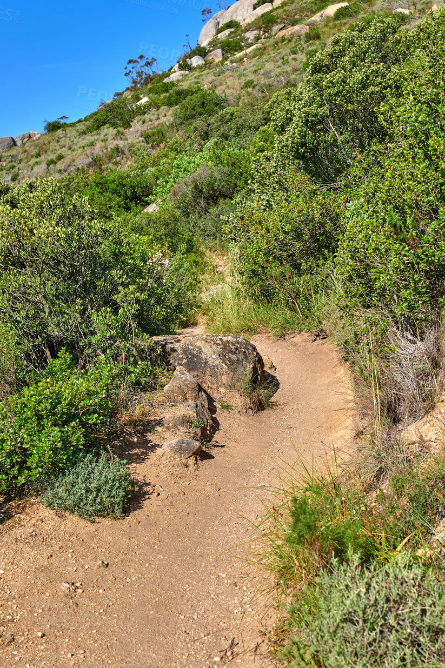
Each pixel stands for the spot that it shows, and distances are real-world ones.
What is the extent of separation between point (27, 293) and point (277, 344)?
4.45 meters

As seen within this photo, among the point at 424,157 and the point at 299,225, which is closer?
the point at 424,157

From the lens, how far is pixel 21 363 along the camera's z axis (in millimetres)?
5258

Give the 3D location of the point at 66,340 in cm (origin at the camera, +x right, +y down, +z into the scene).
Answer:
(-196, 8, 624)

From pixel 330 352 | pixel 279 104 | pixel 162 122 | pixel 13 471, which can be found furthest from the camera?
pixel 162 122

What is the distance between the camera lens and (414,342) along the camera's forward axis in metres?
4.71

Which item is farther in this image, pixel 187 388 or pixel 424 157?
pixel 187 388

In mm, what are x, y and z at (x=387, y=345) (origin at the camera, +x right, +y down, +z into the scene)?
(1663, 109, 5003)

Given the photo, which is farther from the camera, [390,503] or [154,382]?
[154,382]

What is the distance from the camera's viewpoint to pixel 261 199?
10604 mm

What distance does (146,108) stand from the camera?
2968cm

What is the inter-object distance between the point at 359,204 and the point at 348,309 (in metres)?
1.36

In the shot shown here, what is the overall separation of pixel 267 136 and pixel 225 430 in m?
10.9

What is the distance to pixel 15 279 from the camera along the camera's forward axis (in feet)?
19.8

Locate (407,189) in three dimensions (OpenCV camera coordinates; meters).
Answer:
(1.74, -1.36, 4.66)

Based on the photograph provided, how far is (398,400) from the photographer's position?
471cm

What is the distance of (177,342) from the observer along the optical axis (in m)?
7.17

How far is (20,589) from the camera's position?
3553 mm

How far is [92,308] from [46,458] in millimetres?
2669

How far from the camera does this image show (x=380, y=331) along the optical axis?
498 cm

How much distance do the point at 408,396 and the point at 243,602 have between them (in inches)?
87.5

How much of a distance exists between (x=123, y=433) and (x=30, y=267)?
2486mm

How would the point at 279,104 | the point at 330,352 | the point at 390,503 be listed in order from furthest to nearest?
the point at 279,104 > the point at 330,352 > the point at 390,503
